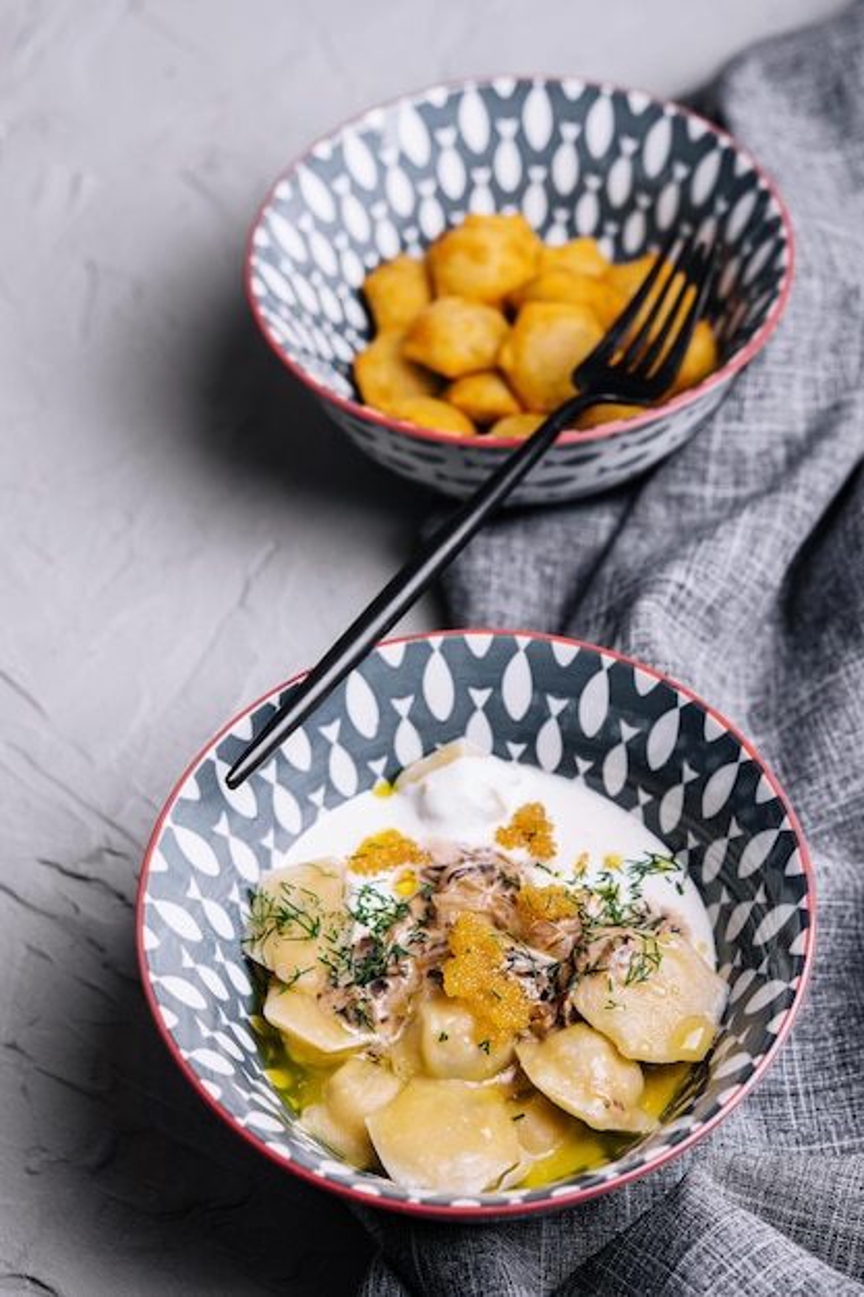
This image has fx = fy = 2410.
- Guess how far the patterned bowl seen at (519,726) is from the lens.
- 597 mm.
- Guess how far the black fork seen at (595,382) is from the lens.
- 648 mm.
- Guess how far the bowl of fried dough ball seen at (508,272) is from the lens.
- 687 mm.
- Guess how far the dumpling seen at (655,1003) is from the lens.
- 533 mm.
